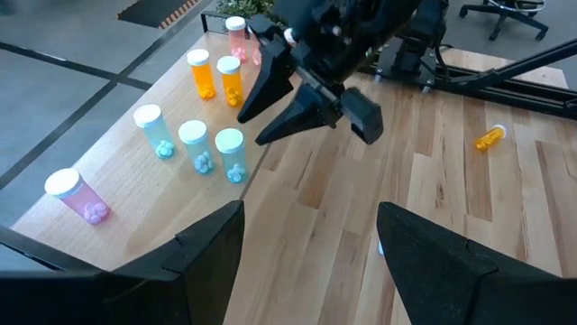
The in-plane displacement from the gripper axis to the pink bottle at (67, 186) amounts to 0.198 m left and 0.044 m down.
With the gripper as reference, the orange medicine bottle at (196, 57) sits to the left.
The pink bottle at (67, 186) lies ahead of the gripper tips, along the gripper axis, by 0.124 m.
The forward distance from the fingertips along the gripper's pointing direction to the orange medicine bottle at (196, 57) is 0.279 m.
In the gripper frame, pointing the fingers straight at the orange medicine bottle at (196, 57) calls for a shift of 0.124 m left and 0.057 m up.
